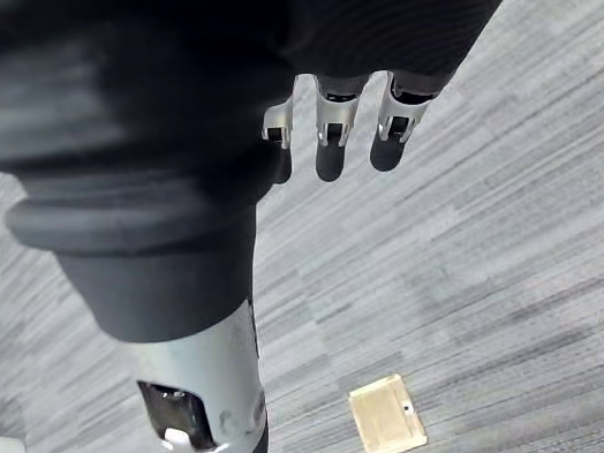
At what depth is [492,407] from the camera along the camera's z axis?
54.6 centimetres

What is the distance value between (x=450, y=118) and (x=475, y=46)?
15.8 cm

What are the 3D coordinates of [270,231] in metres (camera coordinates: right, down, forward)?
(-0.083, 0.011, 0.905)

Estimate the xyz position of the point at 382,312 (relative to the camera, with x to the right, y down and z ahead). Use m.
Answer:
(0.158, 0.170, 0.686)

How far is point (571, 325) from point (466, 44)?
60.0 centimetres

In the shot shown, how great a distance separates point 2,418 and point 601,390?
7.097 ft

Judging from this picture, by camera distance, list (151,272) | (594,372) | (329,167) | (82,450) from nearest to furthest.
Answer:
(151,272) < (329,167) < (594,372) < (82,450)

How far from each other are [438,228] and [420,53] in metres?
0.636

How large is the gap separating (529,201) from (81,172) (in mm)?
690

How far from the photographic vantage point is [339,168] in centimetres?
19.5

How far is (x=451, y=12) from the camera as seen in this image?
2.65 inches

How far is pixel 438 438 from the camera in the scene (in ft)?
1.888

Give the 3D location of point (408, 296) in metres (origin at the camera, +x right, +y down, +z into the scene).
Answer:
(0.204, 0.134, 0.666)

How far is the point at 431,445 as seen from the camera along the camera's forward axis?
0.578m

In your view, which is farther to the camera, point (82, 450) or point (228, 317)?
point (82, 450)

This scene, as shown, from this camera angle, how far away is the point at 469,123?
689mm

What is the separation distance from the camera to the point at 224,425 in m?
0.063

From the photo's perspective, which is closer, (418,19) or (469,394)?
(418,19)

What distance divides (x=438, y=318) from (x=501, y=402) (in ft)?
0.505

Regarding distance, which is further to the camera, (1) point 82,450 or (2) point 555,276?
(1) point 82,450

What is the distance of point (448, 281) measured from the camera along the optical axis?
634 mm

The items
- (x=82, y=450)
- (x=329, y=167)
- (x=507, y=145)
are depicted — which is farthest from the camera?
(x=82, y=450)

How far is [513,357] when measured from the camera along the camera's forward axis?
54.9 cm
